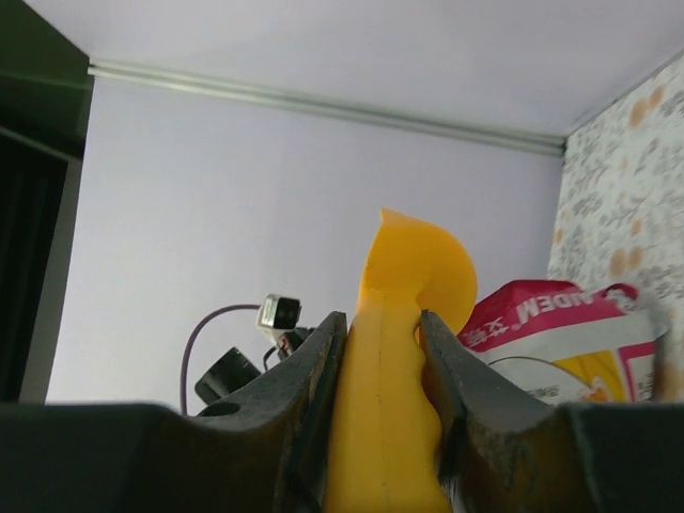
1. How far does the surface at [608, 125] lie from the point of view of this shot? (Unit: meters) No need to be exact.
0.66 meters
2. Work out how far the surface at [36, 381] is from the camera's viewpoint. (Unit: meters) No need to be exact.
2.36 meters
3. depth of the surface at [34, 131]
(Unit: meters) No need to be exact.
2.16 meters
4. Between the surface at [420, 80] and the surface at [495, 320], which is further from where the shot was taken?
The surface at [420, 80]
